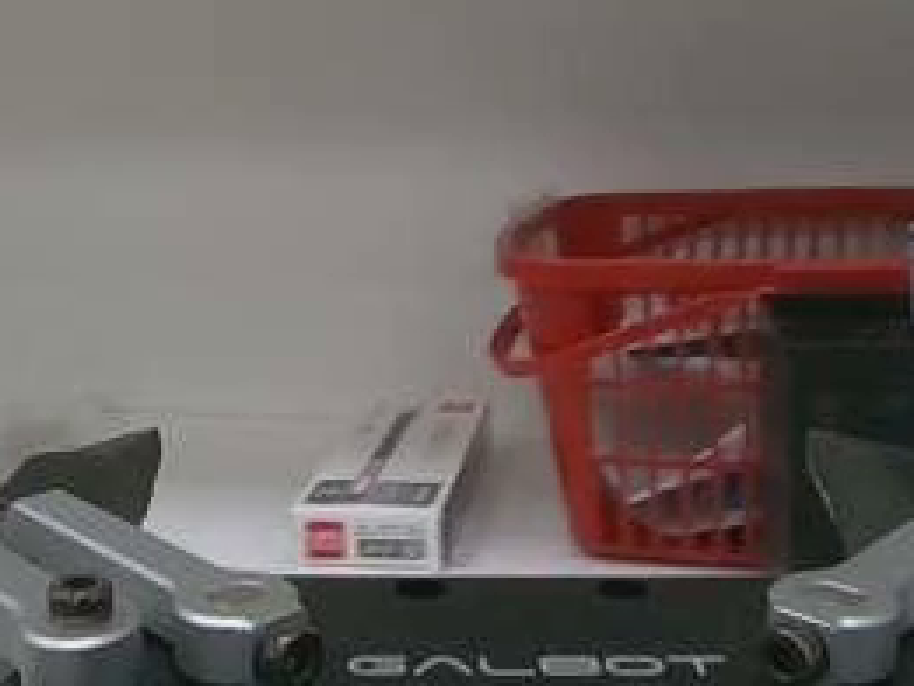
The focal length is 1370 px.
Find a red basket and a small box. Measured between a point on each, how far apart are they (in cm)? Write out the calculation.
Red basket: at (642, 288), depth ≈ 47.0 cm
Small box: at (379, 509), depth ≈ 51.1 cm
Offset in the image plane ≈ 12.6 cm
Depth offset = 51.1 − 47.0 = 4.1 cm
Distance = √(offset in the image plane² + depth offset²) = √(12.6² + 4.1²) = 13.3 cm
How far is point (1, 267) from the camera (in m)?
0.741
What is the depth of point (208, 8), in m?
0.695
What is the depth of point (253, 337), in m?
0.708
